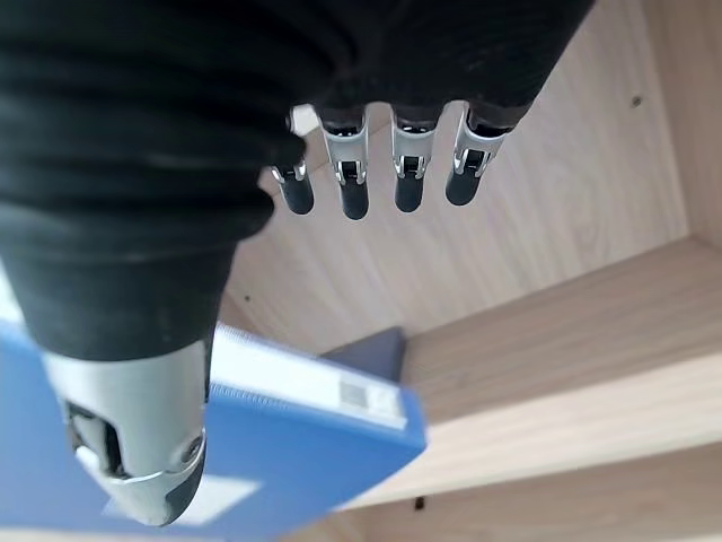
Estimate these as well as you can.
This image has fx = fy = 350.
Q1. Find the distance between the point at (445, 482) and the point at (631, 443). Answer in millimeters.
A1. about 183 millimeters

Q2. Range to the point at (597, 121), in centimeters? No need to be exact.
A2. about 47 centimeters

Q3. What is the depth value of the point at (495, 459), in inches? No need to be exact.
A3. about 15 inches

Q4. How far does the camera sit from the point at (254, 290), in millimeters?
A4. about 730 millimeters

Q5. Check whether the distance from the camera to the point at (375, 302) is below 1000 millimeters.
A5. yep

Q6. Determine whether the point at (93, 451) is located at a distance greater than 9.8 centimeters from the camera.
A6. nope

